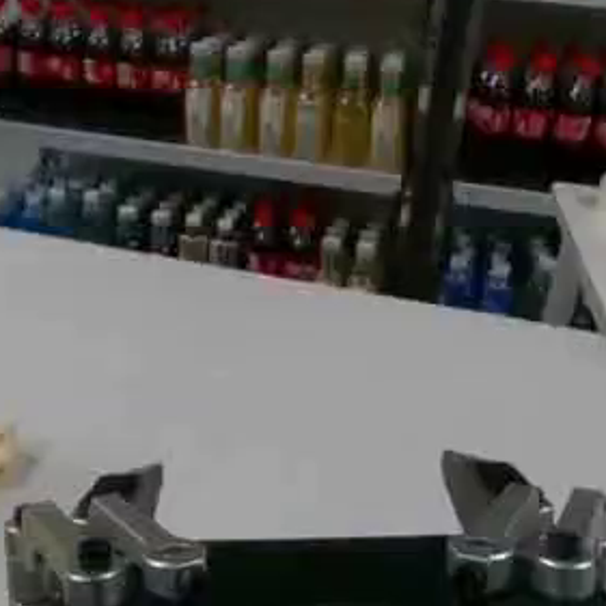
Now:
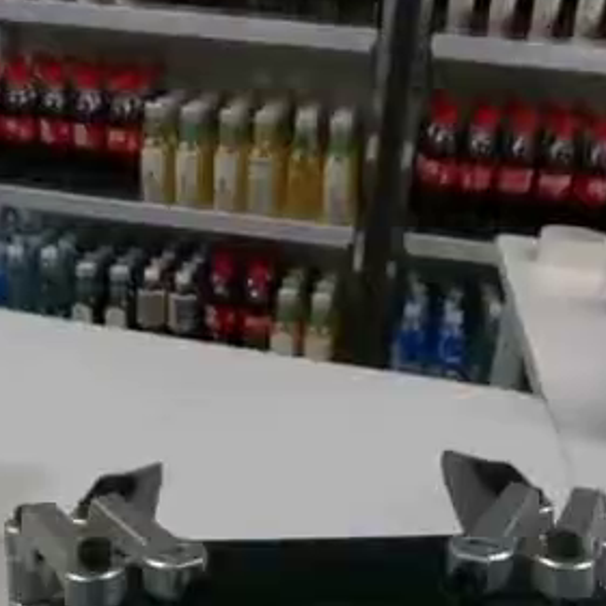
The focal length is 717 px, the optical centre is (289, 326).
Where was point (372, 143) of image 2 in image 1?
[423, 91]
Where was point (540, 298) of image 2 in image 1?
[603, 246]
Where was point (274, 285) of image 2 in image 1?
[318, 233]
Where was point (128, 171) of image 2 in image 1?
[172, 113]
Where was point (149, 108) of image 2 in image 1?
[195, 49]
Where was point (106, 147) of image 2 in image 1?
[150, 88]
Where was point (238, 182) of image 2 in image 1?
[284, 126]
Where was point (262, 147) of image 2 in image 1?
[309, 91]
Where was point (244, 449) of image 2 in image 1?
[310, 378]
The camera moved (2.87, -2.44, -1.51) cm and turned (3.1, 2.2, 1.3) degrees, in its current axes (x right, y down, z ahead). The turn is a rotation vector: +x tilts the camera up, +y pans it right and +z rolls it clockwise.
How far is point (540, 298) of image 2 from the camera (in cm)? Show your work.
In image 1: (603, 246)
Lens distortion: small
Without the rotation = (603, 246) rotated by (-3.1, -2.2, -1.3) degrees = (568, 279)
Parallax in x = 568 − 540 = 28 px
Pixels from centre = 568 − 289 = 279 px
Depth = (focal length × move right − pixels from centre × move ahead) / parallax = (717 × 2.87 − 279 × (-1.51)) / 28 = (2057.79 − (-421.29)) / 28 = 2479.08 / 28 = 88.5 cm
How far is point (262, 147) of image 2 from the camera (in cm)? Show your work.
In image 1: (309, 91)
Lens distortion: small
Without the rotation = (309, 91) rotated by (-3.1, -2.2, -1.3) degrees = (277, 133)
Parallax in x = 277 − 262 = 15 px
Pixels from centre = 277 − 289 = -12 px
Depth = (focal length × move right − pixels from centre × move ahead) / parallax = (717 × 2.87 − (-12) × (-1.51)) / 15 = (2057.79 − 18.12) / 15 = 2039.67 / 15 = 136.0 cm
